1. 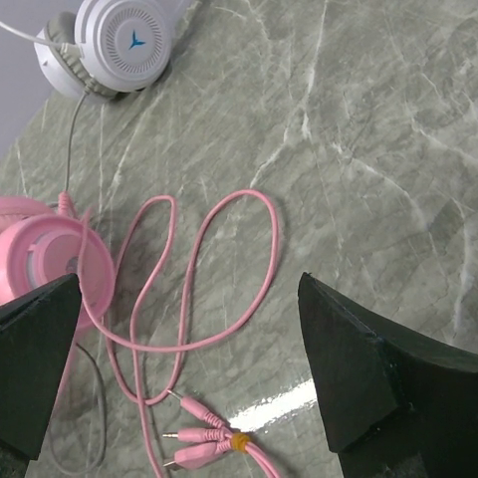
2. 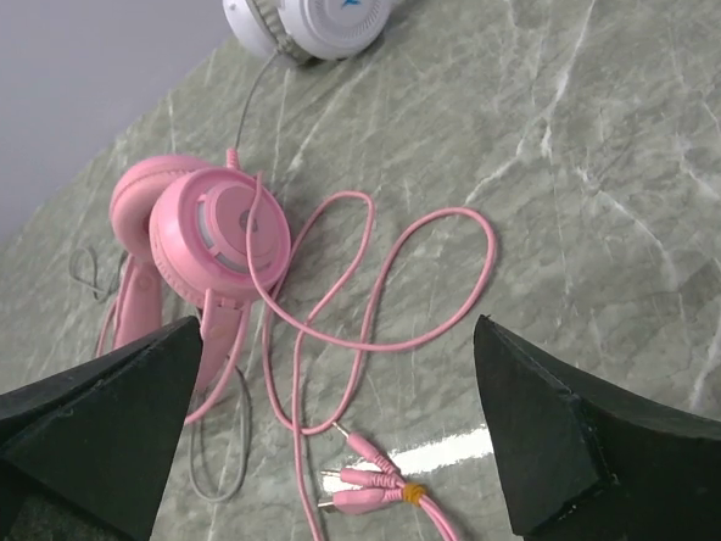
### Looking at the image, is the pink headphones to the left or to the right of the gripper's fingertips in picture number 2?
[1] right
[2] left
[2]

